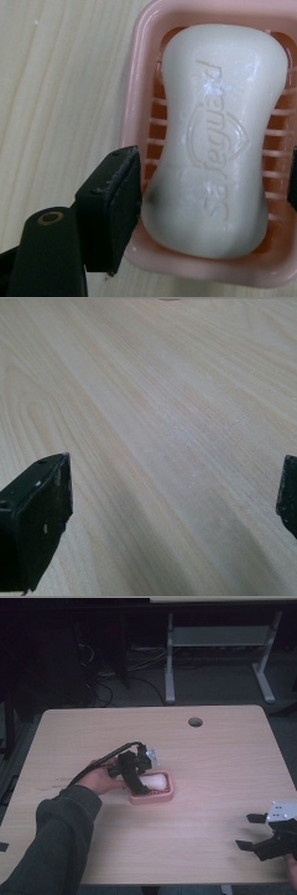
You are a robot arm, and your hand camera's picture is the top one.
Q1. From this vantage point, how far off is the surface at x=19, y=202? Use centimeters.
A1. About 16.8 cm.

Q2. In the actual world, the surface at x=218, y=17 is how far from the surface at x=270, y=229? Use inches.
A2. About 3.9 in apart.

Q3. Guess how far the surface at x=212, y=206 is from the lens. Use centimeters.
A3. The surface at x=212, y=206 sits about 9.4 cm away.

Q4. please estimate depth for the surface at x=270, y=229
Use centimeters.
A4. The camera is 11.3 cm from the surface at x=270, y=229.

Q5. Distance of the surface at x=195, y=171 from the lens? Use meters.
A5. 0.095 m, roughly.

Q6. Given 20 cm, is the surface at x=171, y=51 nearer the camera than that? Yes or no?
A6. Yes

